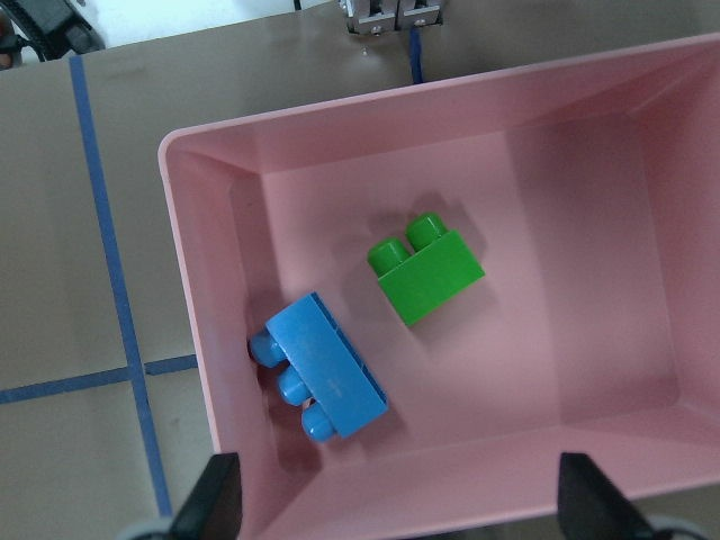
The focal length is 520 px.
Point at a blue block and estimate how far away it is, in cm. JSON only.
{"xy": [326, 371], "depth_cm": 36.4}
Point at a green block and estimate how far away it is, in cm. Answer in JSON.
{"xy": [419, 281], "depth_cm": 36.0}
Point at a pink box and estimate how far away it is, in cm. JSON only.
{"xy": [574, 169], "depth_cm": 39.2}
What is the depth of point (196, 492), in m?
0.122
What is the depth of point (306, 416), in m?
0.373
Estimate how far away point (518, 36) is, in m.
0.394
